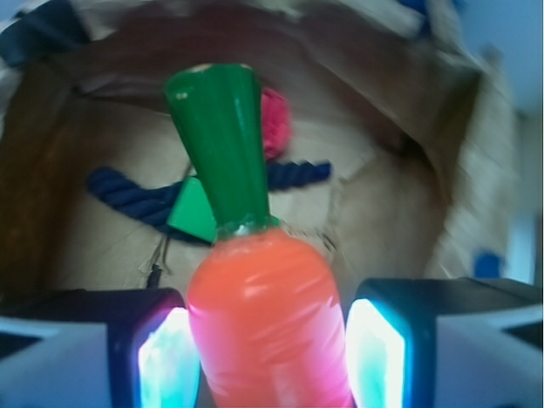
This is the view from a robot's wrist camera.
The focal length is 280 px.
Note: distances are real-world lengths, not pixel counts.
- range the spot at pixel 521,184 to the spot at pixel 338,240: 0.14 m
- range the spot at pixel 46,228 to the spot at pixel 524,155: 0.34 m
- range the spot at pixel 53,212 to the spot at pixel 80,28: 0.13 m
- estimated depth of the spot at pixel 80,28: 0.11 m
- depth to the spot at pixel 338,240: 0.18 m
- the spot at pixel 421,62 observed depth: 0.11 m
